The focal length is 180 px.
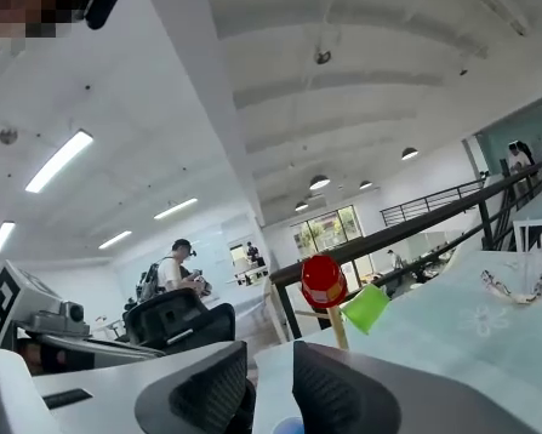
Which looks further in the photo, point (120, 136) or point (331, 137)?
point (331, 137)

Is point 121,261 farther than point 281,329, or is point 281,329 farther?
point 121,261

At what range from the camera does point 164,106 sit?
251.8cm

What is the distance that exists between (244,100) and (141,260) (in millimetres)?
5261

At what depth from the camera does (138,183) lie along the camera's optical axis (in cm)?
387.0

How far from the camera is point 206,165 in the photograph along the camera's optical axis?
4379 millimetres

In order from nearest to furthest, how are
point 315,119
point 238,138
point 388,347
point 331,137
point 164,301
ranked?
1. point 388,347
2. point 164,301
3. point 238,138
4. point 315,119
5. point 331,137

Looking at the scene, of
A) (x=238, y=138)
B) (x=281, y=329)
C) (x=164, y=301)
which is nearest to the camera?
(x=164, y=301)

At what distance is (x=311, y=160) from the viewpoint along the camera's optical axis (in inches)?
219.16

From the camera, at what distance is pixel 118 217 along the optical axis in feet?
14.665

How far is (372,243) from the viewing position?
82.8 centimetres

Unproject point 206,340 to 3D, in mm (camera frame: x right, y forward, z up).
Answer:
(-264, 611, -487)

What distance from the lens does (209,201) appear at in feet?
17.777

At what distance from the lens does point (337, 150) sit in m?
5.514

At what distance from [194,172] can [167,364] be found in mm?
4904

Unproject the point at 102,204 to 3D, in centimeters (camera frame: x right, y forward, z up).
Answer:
(-423.9, 375.5, 50.7)

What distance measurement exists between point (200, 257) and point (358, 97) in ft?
18.705

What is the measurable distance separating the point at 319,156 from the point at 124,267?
23.391 feet

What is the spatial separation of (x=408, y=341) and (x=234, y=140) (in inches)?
75.58

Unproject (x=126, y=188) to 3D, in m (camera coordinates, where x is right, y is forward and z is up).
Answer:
(-3.404, 3.782, 0.804)

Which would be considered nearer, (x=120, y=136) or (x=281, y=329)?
(x=281, y=329)

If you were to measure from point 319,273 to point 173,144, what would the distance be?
4.017 m

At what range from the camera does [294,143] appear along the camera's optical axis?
15.540ft
